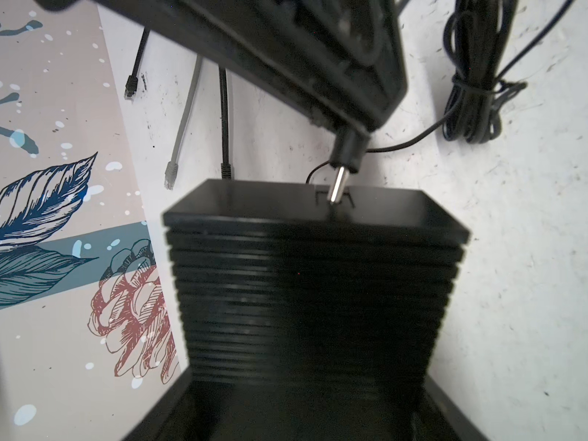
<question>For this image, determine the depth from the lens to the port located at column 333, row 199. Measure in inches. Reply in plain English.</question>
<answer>2.5 inches or so.</answer>
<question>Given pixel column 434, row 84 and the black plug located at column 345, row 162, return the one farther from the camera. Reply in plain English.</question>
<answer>Pixel column 434, row 84 is the more distant one.</answer>
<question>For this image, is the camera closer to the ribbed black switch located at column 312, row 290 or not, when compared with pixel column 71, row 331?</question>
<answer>Yep.</answer>
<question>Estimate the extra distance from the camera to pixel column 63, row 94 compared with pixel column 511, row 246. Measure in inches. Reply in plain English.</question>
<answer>Depth difference is 14.1 inches.</answer>
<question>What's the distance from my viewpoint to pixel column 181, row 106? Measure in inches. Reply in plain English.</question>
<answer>Roughly 12.6 inches.</answer>
